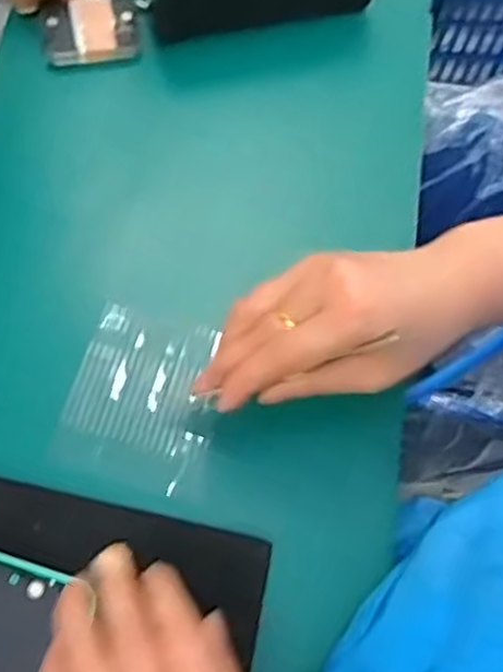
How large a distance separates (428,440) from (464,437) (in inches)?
1.08

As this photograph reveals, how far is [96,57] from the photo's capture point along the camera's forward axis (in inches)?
20.75

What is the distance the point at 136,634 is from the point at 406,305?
19.2cm

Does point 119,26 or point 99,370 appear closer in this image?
point 99,370

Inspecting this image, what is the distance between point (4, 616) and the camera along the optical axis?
340 mm

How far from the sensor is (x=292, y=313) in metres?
0.38

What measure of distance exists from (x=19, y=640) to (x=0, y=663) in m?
0.01

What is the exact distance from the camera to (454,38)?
4.032 feet

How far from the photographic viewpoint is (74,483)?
0.40 metres

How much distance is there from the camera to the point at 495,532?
10.64 inches

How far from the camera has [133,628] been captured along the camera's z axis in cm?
29.7

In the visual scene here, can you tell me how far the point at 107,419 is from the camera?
1.394ft

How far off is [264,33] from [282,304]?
0.28 metres

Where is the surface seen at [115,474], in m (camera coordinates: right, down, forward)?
(-0.076, 0.078, 0.403)

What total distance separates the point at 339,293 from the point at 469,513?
119 millimetres

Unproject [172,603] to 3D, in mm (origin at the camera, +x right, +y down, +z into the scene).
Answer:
(-34, 116, 311)

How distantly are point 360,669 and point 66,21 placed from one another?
1.496ft

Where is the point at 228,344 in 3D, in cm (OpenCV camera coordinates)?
(-1.3, 0.6, 38.8)

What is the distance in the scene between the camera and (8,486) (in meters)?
0.38
